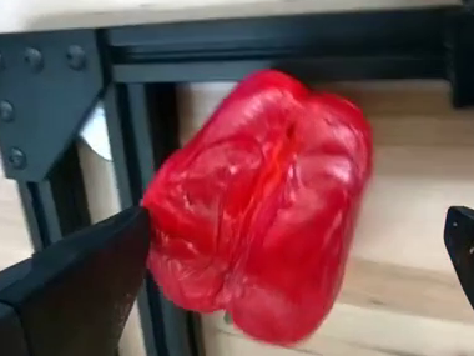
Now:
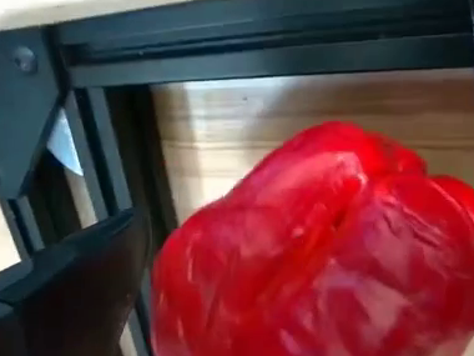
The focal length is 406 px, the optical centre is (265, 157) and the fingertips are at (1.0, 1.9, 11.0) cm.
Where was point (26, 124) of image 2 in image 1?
[63, 113]
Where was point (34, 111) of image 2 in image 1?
[73, 102]
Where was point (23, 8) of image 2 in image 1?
[63, 12]
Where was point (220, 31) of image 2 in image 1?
[245, 44]
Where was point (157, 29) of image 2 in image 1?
[193, 38]
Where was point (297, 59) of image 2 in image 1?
[307, 67]
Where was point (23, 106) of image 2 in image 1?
[62, 97]
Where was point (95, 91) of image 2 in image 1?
[135, 87]
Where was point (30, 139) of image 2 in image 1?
[65, 126]
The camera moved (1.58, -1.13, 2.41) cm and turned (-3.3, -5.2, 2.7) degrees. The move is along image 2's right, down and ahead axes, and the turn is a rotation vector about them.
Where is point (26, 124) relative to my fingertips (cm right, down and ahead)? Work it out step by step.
Match in image 1: (63, 113)
Lens distortion: small
With the camera's turn undone = (63, 113) rotated by (3.3, 5.2, -2.7) degrees = (104, 100)
Disparity in x = 104 − 26 = 78 px
Pixels from centre = 104 − 265 = -161 px
Depth = (focal length × move right − pixels from centre × move ahead) / disparity = (406 × 1.58 − (-161) × 2.41) / 78 = (641.48 − (-388.01)) / 78 = 1029.49 / 78 = 13.2 cm
Right of the camera = (x − centre x) × depth / focal length = (26 − 265) × 13.2 / 406 = -7.8 cm
Down from the camera = (y − centre y) × depth / focal length = (124 − 157) × 13.2 / 406 = -1.1 cm
From the fingertips = (right, down, depth) − fingertips = (-7.8, -1.1, 13.2) − (1.0, 1.9, 11.0) = (-8.8, -3.0, 2.2) cm
Between the fingers? no
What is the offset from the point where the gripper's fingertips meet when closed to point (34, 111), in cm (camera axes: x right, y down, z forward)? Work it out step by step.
Match in image 1: (73, 102)
Lens distortion: small
With the camera's turn undone = (73, 102) rotated by (3.3, 5.2, -2.7) degrees = (112, 89)
Disparity in x = 112 − 34 = 78 px
Pixels from centre = 112 − 265 = -153 px
Depth = (focal length × move right − pixels from centre × move ahead) / disparity = (406 × 1.58 − (-153) × 2.41) / 78 = (641.48 − (-368.73)) / 78 = 1010.21 / 78 = 13.0 cm
Right of the camera = (x − centre x) × depth / focal length = (34 − 265) × 13.0 / 406 = -7.4 cm
Down from the camera = (y − centre y) × depth / focal length = (111 − 157) × 13.0 / 406 = -1.5 cm
From the fingertips = (right, down, depth) − fingertips = (-7.4, -1.5, 13.0) − (1.0, 1.9, 11.0) = (-8.4, -3.4, 2.0) cm
Between the fingers? no
